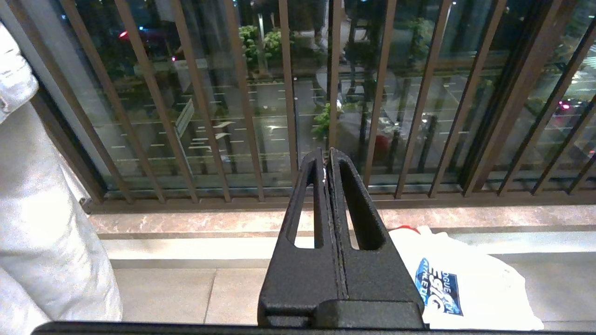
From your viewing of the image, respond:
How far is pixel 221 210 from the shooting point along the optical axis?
1.180 metres

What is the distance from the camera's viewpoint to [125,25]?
761mm

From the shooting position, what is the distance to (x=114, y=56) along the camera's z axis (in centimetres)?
82.4

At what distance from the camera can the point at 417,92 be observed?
88.3 cm

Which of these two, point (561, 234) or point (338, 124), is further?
point (561, 234)

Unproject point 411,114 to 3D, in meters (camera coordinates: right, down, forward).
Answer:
(0.352, -0.172, 0.933)

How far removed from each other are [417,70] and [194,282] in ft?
3.796

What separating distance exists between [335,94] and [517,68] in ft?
1.635

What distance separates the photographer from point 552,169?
3.379 feet

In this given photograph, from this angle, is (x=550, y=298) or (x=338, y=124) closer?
(x=338, y=124)

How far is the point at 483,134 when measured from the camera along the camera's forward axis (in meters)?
0.989

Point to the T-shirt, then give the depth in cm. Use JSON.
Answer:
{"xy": [461, 279], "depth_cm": 88.0}

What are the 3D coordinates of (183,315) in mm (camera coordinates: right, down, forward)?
(-438, 568, 1184)

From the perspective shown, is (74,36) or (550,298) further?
(550,298)

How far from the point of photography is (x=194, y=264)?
1311 mm

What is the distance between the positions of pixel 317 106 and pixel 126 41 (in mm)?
536

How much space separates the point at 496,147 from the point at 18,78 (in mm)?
1200

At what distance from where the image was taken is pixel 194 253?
127.3 centimetres
